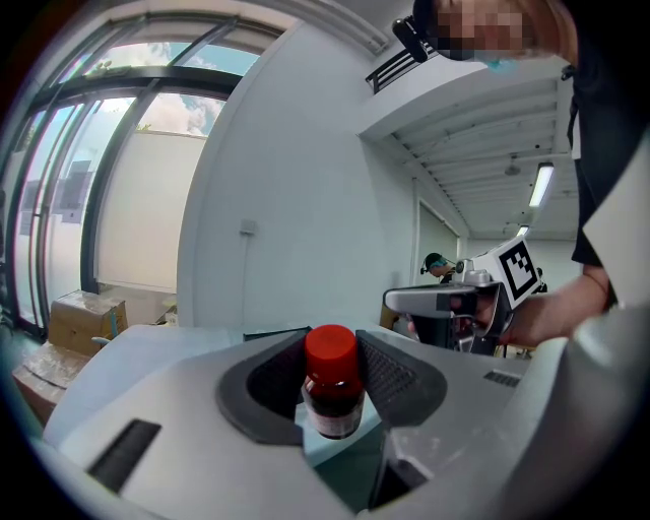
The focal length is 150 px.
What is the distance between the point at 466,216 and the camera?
310.8cm

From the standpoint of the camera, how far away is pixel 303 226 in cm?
102.9

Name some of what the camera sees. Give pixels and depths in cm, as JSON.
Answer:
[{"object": "red cap", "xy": [331, 351], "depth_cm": 8.2}]

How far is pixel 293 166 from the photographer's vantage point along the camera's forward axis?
3.135ft

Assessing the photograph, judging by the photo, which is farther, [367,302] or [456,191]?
[456,191]

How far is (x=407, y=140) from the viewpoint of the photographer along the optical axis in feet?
4.814

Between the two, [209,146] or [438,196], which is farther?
[438,196]

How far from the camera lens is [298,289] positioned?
1.031 m

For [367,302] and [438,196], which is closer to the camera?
[367,302]

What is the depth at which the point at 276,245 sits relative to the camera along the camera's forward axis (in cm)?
93.9

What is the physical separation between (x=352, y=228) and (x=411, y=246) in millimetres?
1079

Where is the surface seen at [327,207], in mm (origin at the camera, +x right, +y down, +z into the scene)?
(4, -390, 1126)

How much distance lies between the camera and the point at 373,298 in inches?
57.99

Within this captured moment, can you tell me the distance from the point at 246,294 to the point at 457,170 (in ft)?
9.902

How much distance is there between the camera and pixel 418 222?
190.1cm

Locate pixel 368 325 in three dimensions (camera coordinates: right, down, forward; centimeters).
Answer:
(23.2, 37.7, 81.1)

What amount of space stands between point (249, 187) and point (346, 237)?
80.1cm

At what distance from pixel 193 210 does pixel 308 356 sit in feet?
3.159
